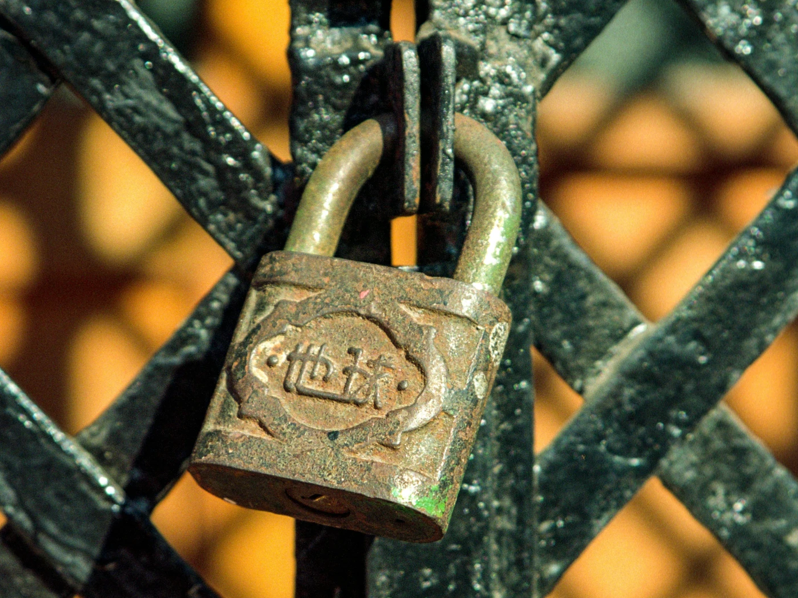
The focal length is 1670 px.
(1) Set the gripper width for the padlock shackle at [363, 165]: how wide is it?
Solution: 4.1 cm.
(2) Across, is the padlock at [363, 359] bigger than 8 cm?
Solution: Nope.
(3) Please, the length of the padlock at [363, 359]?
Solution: 7.7 cm.
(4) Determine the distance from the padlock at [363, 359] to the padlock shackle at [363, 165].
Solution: 4.6 cm.
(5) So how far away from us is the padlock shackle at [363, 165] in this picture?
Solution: 32.6 cm.
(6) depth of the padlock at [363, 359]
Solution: 29.9 cm.
